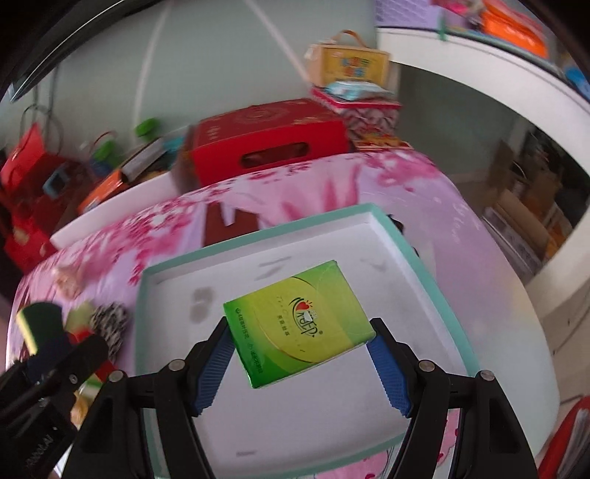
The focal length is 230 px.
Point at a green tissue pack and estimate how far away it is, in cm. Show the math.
Pixel: (299, 326)
Endpoints: (236, 348), (357, 299)
Apparent size = sqrt((357 - 236)**2 + (348 - 299)**2) = 131 px
Real size ~ 6.2 cm
Distance = focal length * real size / apparent size = 230 * 6.2 / 131 = 10.9 cm
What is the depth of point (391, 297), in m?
0.214
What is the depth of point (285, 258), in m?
0.255
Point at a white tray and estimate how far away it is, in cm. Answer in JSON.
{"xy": [372, 228], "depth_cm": 26.8}
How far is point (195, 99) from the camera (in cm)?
48.0
